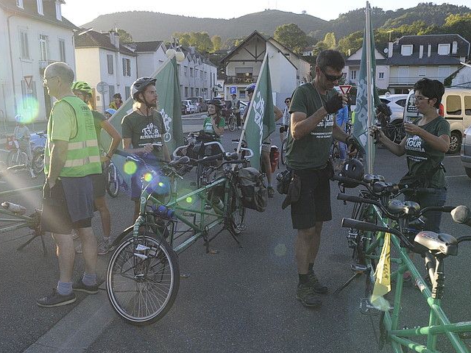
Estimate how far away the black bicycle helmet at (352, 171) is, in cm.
491.0
